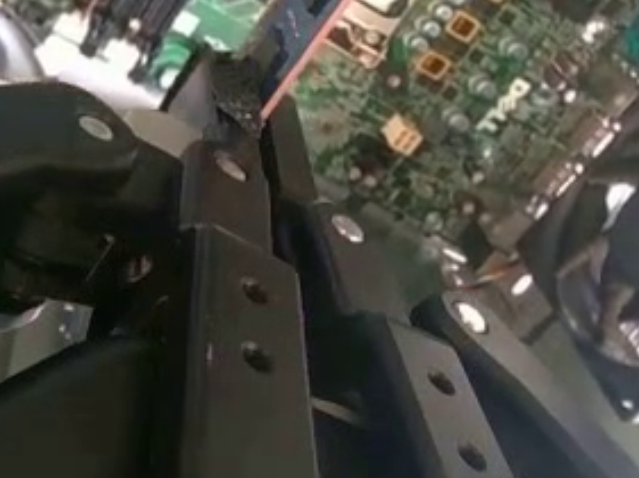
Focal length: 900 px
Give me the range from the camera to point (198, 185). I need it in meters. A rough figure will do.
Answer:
0.11 meters
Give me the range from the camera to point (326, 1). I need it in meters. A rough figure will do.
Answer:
0.15 meters
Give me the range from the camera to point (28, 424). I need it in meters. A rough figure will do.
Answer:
0.07 meters
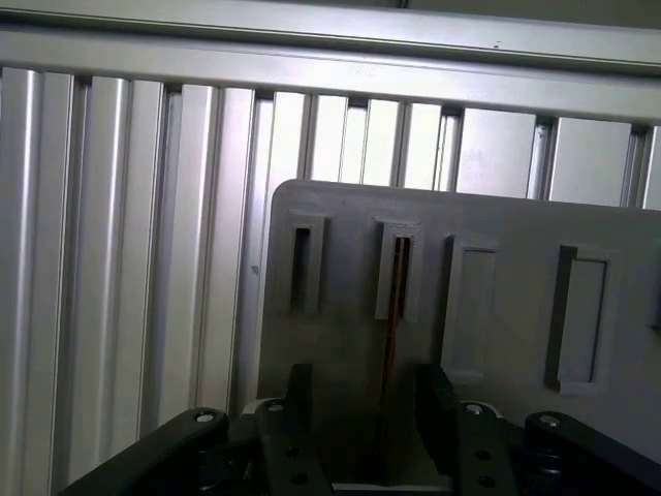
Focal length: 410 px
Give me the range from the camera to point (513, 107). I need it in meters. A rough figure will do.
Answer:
0.17 meters
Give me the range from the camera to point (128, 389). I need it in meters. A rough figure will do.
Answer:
0.18 meters
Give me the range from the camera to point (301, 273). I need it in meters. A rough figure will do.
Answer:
0.16 meters
